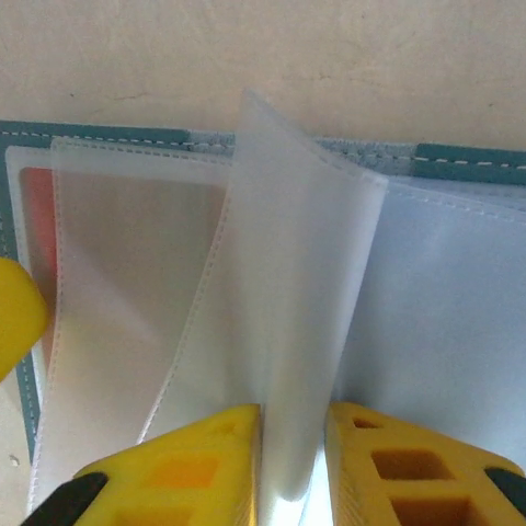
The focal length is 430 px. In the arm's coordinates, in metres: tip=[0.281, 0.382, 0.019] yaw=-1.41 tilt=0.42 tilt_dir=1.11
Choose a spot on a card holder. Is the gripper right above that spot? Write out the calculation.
Card holder: pixel (523, 162)
Where the gripper would land: (294, 426)
Gap right in the image ~ 0.039 m
Gap up in the image ~ 0.054 m
Image right, in the arm's axes = (cos(yaw), sin(yaw)) = (cos(-1.41), sin(-1.41)) = (0.160, -0.987)
Image up, in the arm's axes = (-sin(yaw), cos(yaw)) = (0.987, 0.160)
Move = gap right * image right + gap up * image up = 0.039 * (0.160, -0.987) + 0.054 * (0.987, 0.160) = (0.060, -0.030) m
Goal = tip + move = (0.281, 0.382) + (0.060, -0.030) = (0.341, 0.352) m
Length of the move = sqrt(0.060**2 + (-0.030)**2) = 0.067 m
Lined up (within 0.02 m)? 0.067 >= 0.02, so no
